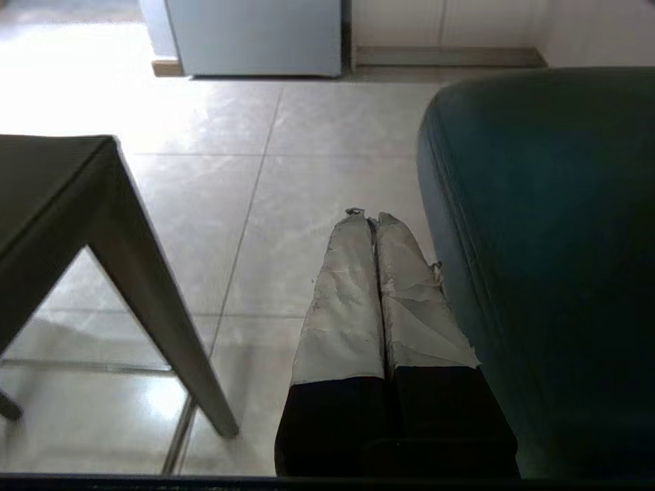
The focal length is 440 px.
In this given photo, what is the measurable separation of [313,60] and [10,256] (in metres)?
1.595

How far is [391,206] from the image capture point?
3.869 feet

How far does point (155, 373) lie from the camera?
2.696ft

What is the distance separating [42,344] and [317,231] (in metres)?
0.633

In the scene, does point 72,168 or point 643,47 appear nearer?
point 72,168

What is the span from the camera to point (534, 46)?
1.655 meters

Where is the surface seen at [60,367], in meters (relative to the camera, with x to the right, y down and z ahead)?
(-0.504, 0.231, 0.826)

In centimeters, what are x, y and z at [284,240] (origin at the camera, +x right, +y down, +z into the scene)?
(-10.4, -1.2, 108.5)

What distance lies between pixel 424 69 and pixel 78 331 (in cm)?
152.4

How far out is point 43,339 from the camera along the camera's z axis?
876 mm

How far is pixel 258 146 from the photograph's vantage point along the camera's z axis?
4.582ft

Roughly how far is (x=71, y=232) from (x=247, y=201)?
0.922 metres

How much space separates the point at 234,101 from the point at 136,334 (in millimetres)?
1009

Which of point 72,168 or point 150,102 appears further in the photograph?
point 150,102

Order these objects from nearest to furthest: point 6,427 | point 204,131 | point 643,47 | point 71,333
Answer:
point 6,427 → point 71,333 → point 643,47 → point 204,131

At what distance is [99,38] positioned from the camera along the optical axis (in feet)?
6.778

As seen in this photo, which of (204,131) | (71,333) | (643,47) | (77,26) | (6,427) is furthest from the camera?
(77,26)

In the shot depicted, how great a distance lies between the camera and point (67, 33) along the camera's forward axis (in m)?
2.129

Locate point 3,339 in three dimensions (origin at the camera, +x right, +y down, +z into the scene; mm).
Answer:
(-177, 51, 239)

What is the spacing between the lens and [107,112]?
1.562 meters

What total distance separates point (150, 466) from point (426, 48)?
1.639 m

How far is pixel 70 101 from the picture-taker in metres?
1.622
